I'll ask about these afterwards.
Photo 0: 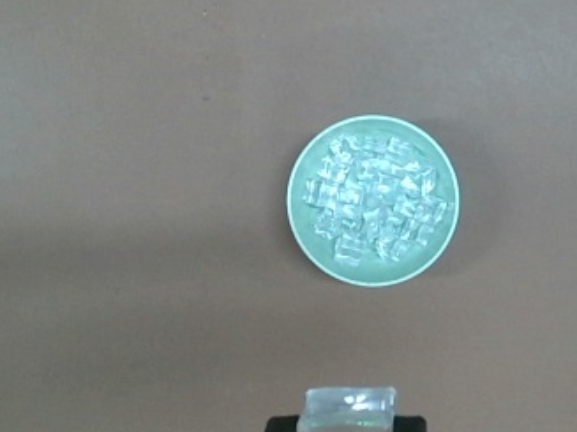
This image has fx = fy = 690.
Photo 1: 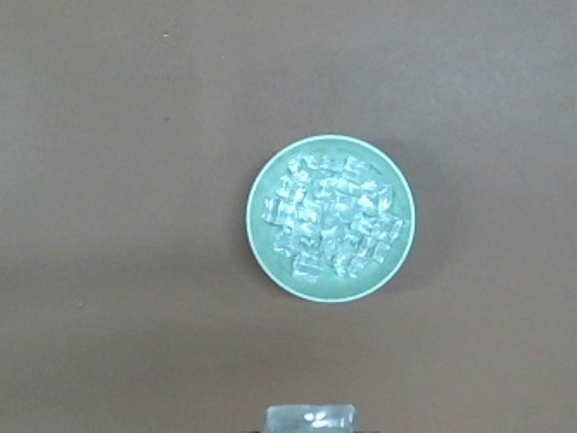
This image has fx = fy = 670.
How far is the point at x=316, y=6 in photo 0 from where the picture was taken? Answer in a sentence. The camera is separated from the point at x=316, y=6 in photo 0 by 56.8 centimeters.
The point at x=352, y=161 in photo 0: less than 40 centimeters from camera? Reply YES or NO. NO
